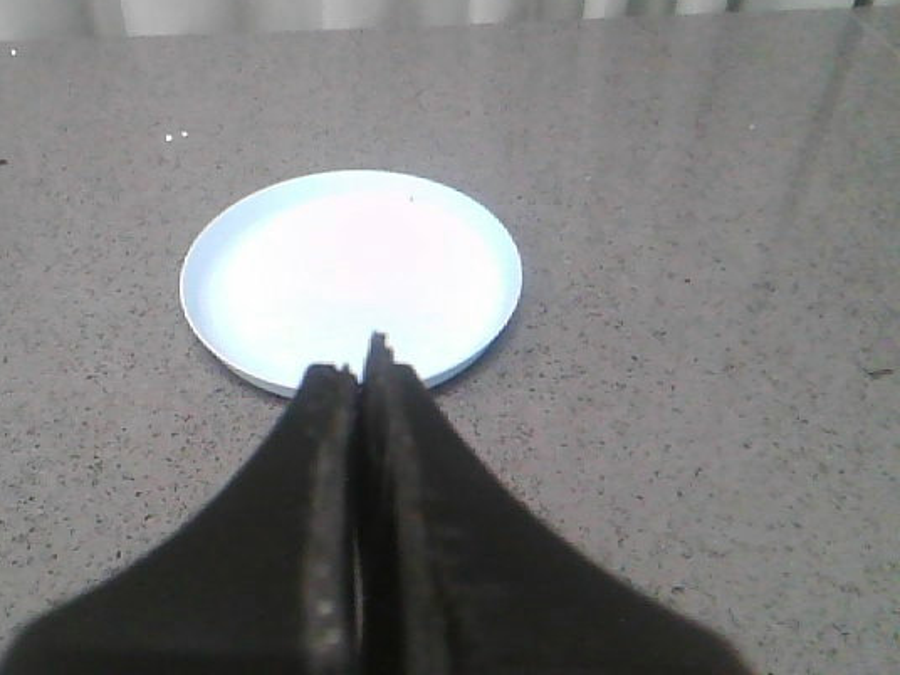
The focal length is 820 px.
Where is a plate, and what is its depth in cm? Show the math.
Location: (319, 262)
Edges: (180, 292), (521, 268)
Apparent size = √((521 − 180)² + (292 − 268)²) = 342 px
True size ≈ 18.5 cm
Distance from the camera = focal length × true size / apparent size = 820 × 18.5 / 342 = 44.4 cm
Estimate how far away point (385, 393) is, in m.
0.109
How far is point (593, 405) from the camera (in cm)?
39.2
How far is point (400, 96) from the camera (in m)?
0.643
